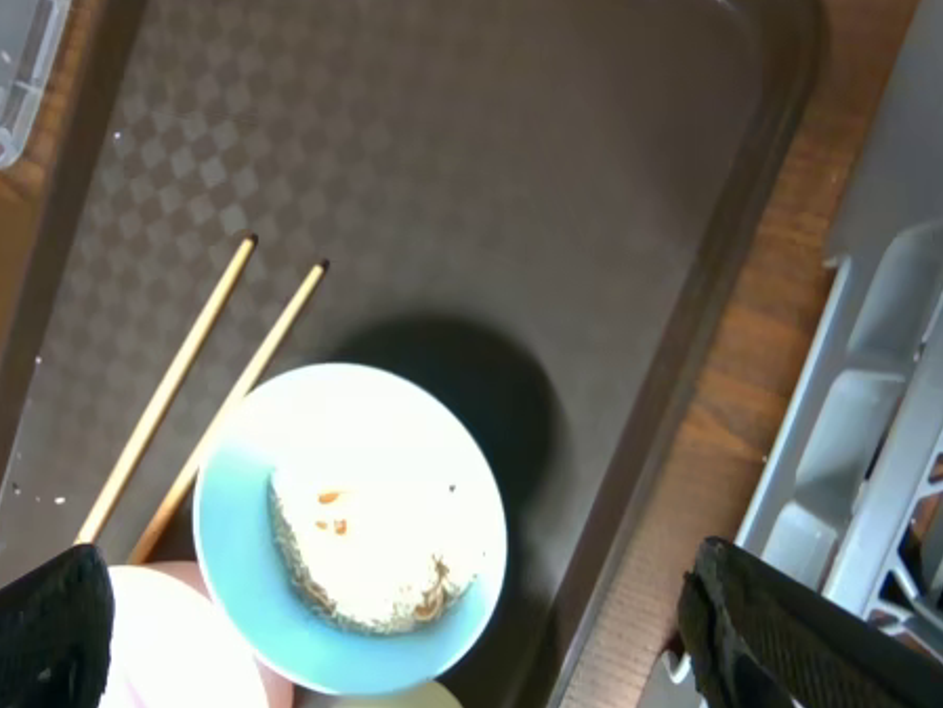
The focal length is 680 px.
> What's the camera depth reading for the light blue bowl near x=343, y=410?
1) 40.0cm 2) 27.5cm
2
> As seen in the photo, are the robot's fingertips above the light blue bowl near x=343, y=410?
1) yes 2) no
2
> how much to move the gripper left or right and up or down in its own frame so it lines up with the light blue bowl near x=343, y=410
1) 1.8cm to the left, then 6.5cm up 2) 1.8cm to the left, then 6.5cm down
2
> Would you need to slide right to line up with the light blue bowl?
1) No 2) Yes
1
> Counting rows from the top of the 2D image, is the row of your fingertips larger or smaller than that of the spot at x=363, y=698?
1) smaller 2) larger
1
